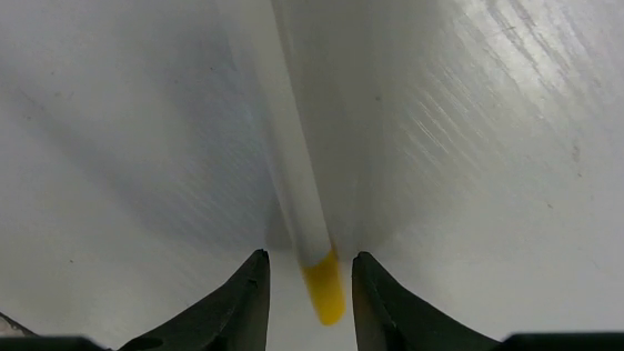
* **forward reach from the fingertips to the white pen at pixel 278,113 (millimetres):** 17
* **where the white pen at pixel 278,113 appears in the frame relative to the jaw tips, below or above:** above
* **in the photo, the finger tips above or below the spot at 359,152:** below
